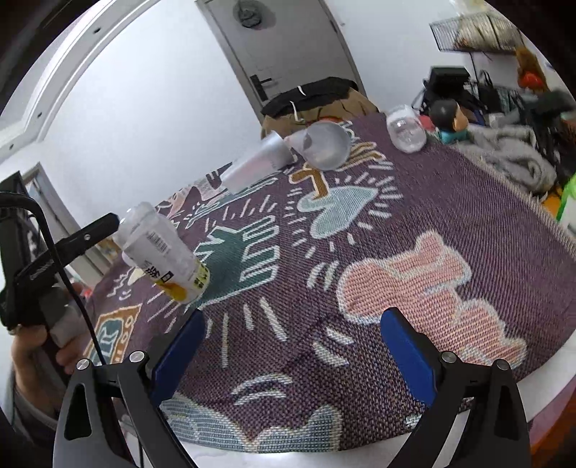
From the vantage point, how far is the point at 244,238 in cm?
31.0

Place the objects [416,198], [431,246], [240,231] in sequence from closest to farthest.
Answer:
[431,246]
[416,198]
[240,231]

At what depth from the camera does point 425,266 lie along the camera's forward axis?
16.1cm

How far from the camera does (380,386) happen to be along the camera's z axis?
11.4 cm

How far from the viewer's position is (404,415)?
0.091 metres

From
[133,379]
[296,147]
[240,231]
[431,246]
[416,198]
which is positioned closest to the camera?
[133,379]

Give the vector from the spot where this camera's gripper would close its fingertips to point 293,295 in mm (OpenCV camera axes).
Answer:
(1, 7, 70)

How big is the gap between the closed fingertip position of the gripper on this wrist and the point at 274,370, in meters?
0.062

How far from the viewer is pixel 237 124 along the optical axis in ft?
5.086

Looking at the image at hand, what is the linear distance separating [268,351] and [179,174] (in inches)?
79.50

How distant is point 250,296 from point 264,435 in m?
0.137

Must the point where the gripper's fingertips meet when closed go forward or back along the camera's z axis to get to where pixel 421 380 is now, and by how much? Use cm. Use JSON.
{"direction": "back", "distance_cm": 6.7}

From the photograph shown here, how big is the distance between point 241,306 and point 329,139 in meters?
0.293

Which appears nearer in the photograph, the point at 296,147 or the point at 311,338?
the point at 311,338

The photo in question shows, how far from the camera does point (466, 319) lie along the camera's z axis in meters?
0.114

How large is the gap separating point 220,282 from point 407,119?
368mm

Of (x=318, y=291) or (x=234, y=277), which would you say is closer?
(x=318, y=291)

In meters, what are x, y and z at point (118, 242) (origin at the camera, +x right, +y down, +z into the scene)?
(-0.192, -0.006, 0.192)

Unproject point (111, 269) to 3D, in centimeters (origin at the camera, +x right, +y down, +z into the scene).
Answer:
(-45.0, 5.5, 41.6)

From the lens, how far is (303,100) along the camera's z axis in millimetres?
930

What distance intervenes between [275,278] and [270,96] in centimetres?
171.1

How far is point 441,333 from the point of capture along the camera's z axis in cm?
11.8

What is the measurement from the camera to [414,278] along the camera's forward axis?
0.523 ft

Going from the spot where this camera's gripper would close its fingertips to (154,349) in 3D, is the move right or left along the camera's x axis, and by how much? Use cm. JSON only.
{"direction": "left", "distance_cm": 5.7}

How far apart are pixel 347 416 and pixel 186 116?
199.7 centimetres

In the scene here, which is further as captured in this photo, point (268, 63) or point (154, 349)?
point (268, 63)

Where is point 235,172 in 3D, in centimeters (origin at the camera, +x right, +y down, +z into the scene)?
(-11.8, -15.8, 43.9)
